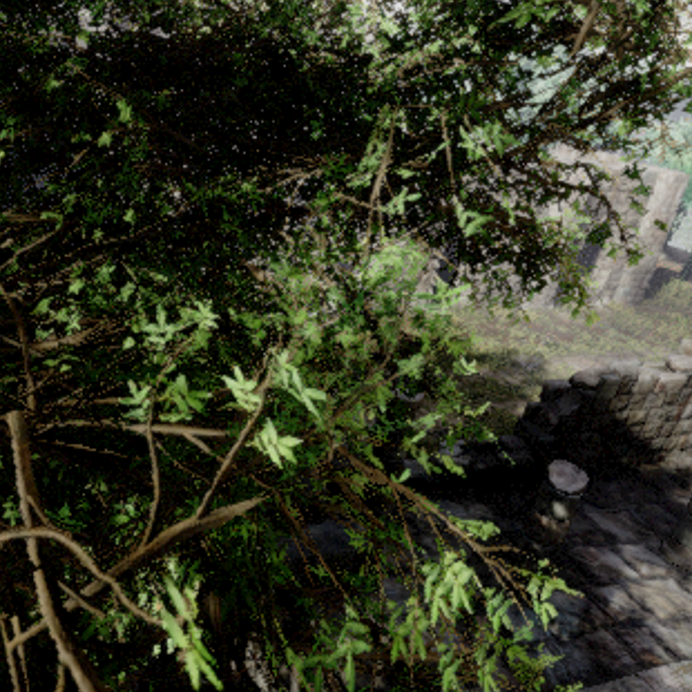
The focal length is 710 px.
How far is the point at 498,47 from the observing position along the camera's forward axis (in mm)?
3685

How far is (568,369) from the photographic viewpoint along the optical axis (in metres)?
25.7

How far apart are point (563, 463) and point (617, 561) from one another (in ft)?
9.81

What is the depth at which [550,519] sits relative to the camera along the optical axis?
1230 cm

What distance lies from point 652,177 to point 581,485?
74.5ft

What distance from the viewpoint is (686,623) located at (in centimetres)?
1322

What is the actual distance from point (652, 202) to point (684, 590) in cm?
2127

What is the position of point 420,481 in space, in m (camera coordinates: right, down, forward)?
(1.28, 2.52, 14.57)

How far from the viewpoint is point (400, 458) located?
9.96 metres

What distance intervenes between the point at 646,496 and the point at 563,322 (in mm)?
14804

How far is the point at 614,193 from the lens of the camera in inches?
1202

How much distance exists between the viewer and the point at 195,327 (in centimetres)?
235

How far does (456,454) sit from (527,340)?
14.0m

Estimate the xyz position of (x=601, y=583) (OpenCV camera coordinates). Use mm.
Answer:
(4104, 3916, 13526)

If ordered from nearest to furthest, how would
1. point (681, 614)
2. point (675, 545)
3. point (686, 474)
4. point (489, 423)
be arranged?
point (681, 614)
point (675, 545)
point (686, 474)
point (489, 423)

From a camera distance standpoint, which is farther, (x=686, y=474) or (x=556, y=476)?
(x=686, y=474)

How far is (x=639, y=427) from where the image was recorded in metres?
16.7

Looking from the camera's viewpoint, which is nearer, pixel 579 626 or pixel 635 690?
pixel 635 690

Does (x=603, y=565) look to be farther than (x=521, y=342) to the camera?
No

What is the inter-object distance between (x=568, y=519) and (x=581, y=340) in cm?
1742

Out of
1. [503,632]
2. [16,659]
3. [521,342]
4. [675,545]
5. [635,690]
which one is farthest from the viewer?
[521,342]

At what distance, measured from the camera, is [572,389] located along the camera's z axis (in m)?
15.7

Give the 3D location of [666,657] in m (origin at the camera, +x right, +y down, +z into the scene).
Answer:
(4.63, 4.61, 12.40)
